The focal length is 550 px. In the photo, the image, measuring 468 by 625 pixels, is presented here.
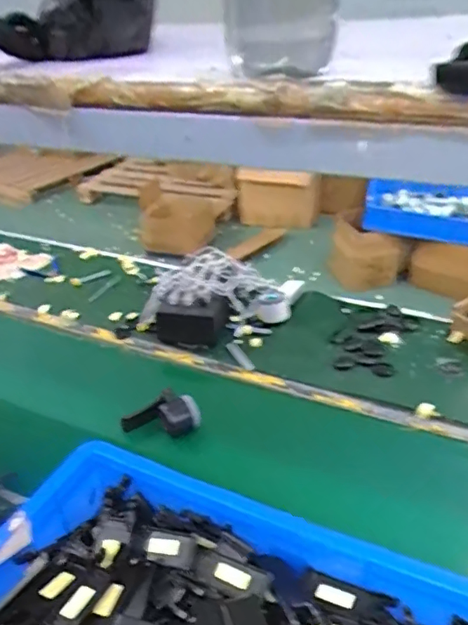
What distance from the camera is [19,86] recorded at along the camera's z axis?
45.0 centimetres

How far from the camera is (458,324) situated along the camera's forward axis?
1.12 meters

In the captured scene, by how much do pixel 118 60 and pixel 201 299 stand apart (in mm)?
688

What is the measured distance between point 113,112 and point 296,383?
72.1 centimetres

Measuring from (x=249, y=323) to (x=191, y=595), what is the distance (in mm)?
709

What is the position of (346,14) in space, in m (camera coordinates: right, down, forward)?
(0.069, -0.183, 0.368)

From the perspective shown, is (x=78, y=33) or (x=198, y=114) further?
(x=78, y=33)

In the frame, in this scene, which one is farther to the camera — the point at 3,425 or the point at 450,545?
the point at 3,425

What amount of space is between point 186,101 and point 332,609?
52.2 cm

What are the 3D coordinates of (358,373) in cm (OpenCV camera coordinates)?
(23.6, 11.9, 106.1)

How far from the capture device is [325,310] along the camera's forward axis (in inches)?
47.69

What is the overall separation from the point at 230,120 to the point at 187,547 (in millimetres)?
469

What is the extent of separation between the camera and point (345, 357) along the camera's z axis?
1.09 metres

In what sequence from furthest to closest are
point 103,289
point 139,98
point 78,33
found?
point 103,289 > point 78,33 > point 139,98

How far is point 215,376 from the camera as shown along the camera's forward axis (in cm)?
111.9

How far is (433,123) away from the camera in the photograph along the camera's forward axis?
0.997ft

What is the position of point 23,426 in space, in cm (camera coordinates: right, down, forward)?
(-47.6, 25.8, 120.9)

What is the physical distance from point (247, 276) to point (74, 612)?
0.86 metres

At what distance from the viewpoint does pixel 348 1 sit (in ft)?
1.20

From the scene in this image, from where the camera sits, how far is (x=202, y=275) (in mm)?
1232

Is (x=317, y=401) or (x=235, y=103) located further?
(x=317, y=401)

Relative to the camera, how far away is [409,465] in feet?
3.17

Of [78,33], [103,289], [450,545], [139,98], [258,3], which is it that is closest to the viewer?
[258,3]
